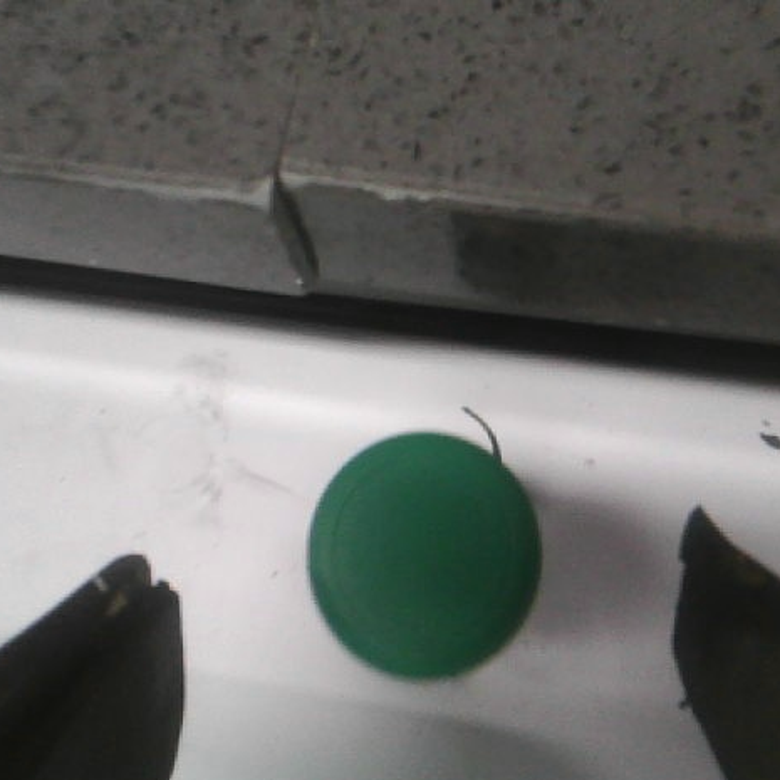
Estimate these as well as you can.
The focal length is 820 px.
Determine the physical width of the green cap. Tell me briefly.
3.8 cm or so.
